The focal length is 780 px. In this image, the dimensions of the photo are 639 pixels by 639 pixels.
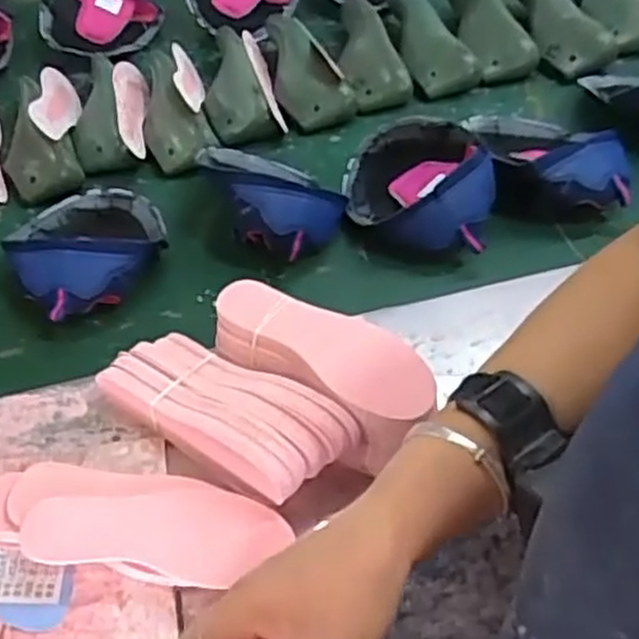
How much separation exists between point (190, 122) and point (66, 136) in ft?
0.502

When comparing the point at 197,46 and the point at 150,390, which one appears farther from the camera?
the point at 197,46

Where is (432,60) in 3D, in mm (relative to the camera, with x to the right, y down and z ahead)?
(144, -335, 1000)

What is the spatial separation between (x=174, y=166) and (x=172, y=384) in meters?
0.365

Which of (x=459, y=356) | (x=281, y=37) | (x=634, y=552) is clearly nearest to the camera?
(x=634, y=552)

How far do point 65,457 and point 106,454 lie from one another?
3.5 centimetres

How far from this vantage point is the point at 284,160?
0.914 metres

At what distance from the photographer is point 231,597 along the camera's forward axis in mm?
374

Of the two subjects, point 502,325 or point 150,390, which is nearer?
point 150,390

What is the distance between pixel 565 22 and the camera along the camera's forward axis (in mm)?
1009

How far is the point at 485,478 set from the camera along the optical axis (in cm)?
39.9

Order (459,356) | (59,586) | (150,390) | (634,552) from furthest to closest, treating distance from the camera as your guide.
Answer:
(459,356) > (150,390) > (59,586) > (634,552)

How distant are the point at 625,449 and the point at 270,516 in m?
0.330

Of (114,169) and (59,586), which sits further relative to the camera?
(114,169)

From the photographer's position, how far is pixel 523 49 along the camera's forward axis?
1012 millimetres

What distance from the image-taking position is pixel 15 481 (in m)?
0.583

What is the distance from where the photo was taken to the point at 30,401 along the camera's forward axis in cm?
67.0

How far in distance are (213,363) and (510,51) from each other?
635mm

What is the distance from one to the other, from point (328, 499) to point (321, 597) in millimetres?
254

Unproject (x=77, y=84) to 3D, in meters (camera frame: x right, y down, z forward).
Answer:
(-0.335, -0.327, 1.032)

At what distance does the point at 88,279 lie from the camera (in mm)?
714

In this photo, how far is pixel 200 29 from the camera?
1061 millimetres

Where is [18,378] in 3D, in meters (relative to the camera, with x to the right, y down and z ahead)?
(-0.285, 0.055, 0.713)
